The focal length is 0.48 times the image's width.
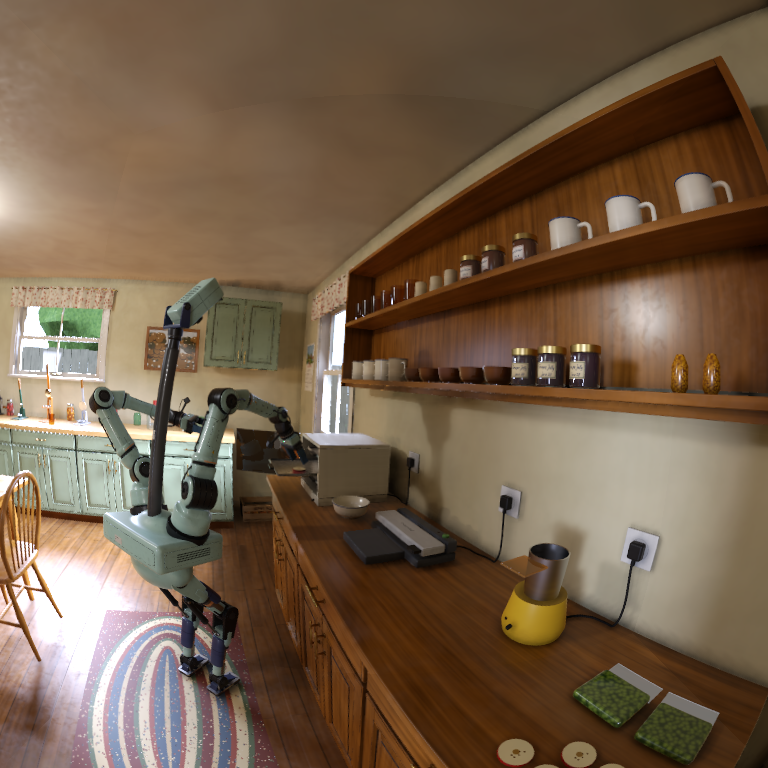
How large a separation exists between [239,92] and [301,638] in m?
1.998

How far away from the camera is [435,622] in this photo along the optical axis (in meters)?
0.703

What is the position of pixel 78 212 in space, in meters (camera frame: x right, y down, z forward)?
(-1.750, -0.983, 1.437)

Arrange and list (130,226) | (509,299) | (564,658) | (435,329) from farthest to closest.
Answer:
(130,226) → (435,329) → (509,299) → (564,658)

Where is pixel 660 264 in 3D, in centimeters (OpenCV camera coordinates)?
(58.9, -25.5, 60.4)

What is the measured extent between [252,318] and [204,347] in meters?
0.591

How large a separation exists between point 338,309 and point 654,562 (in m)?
2.730

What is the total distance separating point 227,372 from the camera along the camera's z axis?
3394mm

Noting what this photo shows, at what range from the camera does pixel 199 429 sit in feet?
4.476

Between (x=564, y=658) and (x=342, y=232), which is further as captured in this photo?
(x=342, y=232)

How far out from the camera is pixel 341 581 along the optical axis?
0.875 metres

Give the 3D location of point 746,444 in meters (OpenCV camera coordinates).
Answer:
(0.659, 0.110, 0.432)

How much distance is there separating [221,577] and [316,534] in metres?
1.523

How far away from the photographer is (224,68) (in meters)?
0.715

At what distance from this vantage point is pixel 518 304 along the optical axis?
1.021 metres

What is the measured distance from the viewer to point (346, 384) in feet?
6.409

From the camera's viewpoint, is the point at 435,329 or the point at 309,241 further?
the point at 309,241

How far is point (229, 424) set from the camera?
11.194 ft

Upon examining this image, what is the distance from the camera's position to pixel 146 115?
0.847 m

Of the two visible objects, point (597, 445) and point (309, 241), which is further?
point (309, 241)

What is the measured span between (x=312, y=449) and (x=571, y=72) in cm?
180.0

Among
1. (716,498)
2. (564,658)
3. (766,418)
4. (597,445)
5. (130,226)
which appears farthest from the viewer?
(130,226)

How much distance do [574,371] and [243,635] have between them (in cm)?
198.4
